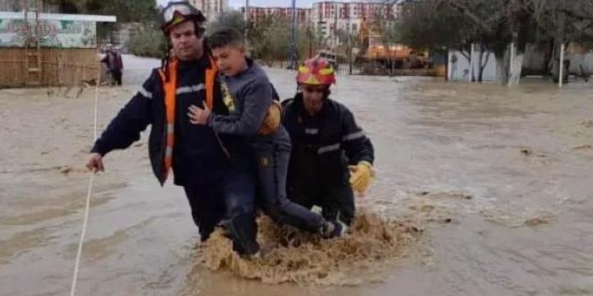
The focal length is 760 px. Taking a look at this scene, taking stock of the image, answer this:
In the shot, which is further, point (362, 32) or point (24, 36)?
point (362, 32)

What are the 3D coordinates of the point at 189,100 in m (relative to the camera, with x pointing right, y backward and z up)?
(-0.61, -4.28, 0.27)

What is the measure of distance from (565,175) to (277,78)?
989 inches

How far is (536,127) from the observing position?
45.6ft

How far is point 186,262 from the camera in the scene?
4958mm

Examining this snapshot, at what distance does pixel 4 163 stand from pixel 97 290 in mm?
5265

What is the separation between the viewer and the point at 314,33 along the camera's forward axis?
52047 mm

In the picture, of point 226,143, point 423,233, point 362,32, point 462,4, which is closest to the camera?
point 226,143

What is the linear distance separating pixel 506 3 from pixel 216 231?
24158 millimetres

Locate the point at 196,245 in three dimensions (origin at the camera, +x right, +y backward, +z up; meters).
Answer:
(-0.70, -5.30, -0.68)

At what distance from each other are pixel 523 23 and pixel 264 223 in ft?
83.5

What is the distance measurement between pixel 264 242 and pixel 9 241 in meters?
1.88

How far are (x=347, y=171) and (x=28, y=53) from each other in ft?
73.2

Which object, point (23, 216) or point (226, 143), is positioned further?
point (23, 216)

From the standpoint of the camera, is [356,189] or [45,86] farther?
[45,86]

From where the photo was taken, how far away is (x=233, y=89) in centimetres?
420

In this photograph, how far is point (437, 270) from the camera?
192 inches

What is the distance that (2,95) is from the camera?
2135cm

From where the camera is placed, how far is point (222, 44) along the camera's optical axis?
411 centimetres

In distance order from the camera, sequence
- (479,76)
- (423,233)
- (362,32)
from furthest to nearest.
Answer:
1. (362,32)
2. (479,76)
3. (423,233)

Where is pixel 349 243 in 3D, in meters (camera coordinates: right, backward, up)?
(0.35, -5.06, -0.63)

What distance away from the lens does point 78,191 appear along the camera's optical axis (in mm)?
7439

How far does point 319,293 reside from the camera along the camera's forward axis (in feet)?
14.3
